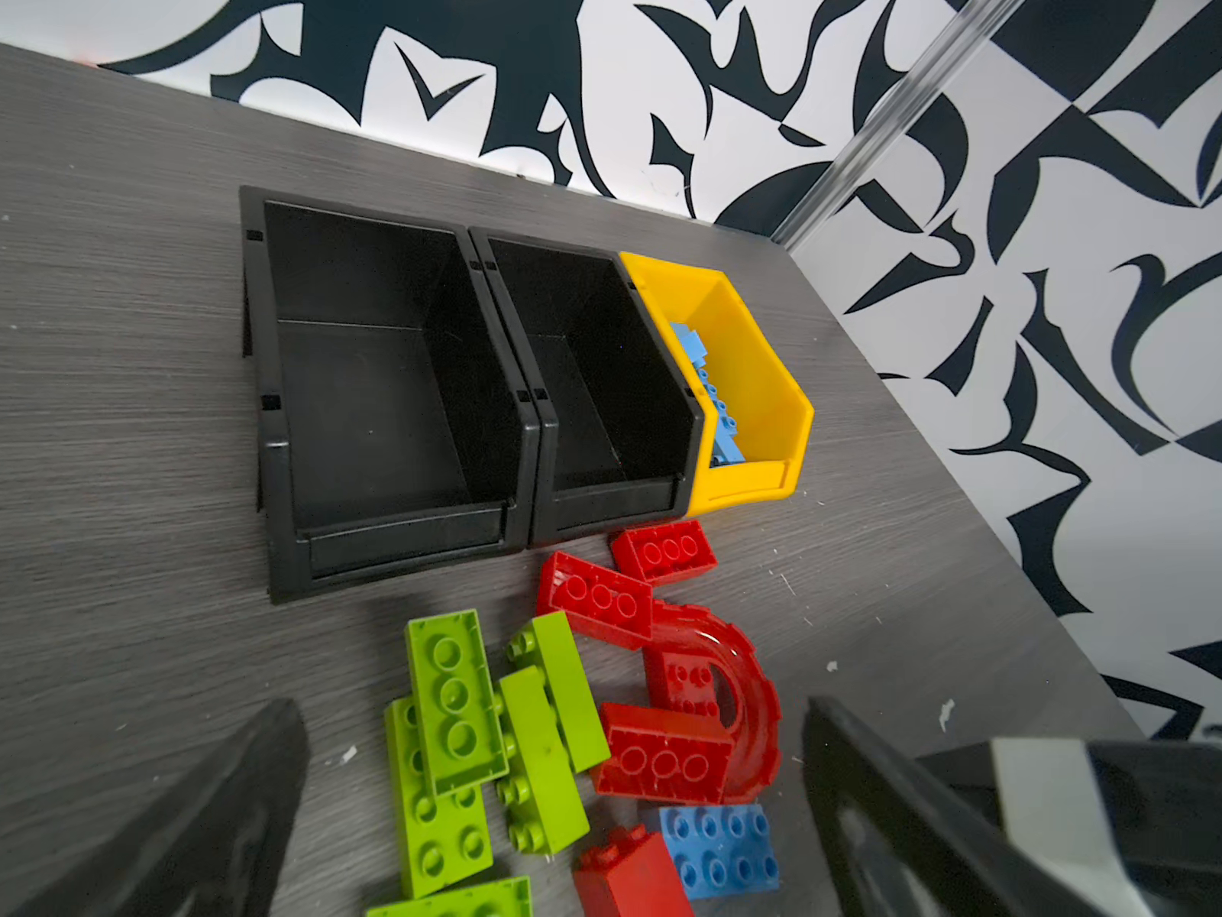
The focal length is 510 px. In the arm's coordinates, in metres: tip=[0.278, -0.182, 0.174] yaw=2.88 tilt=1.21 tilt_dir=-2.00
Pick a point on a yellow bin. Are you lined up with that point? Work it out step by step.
Yellow bin: at (690, 297)
Where the gripper would land, going straight down: (371, 829)
Offset right in the image ≈ 0.182 m
Offset up in the image ≈ 0.351 m
Image right, in the arm's axes = (cos(yaw), sin(yaw)) = (cos(2.88), sin(2.88)) = (-0.966, 0.259)
Image up, in the arm's axes = (-sin(yaw), cos(yaw)) = (-0.259, -0.966)
Move = offset right × image right + offset up × image up = 0.182 × (-0.966, 0.259) + 0.351 × (-0.259, -0.966) = (-0.267, -0.292) m
Target = tip + move = (0.278, -0.182) + (-0.267, -0.292) = (0.011, -0.474) m
Length of the move = √((-0.267)² + (-0.292)²) = 0.396 m
Lined up (within 0.02 m)? 0.396 ≥ 0.02, so no
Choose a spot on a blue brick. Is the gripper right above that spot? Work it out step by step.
Blue brick: at (720, 848)
Where the gripper would land, going straight down: (371, 829)
Offset right in the image ≈ 0.159 m
Offset up in the image ≈ -0.004 m
Image right, in the arm's axes = (cos(yaw), sin(yaw)) = (cos(2.88), sin(2.88)) = (-0.966, 0.259)
Image up, in the arm's axes = (-sin(yaw), cos(yaw)) = (-0.259, -0.966)
Move = offset right × image right + offset up × image up = 0.159 × (-0.966, 0.259) + (-0.004) × (-0.259, -0.966) = (-0.153, 0.045) m
Target = tip + move = (0.278, -0.182) + (-0.153, 0.045) = (0.125, -0.137) m
Length of the move = √((-0.153)² + 0.045²) = 0.159 m
Lined up (within 0.02 m)? 0.159 ≥ 0.02, so no
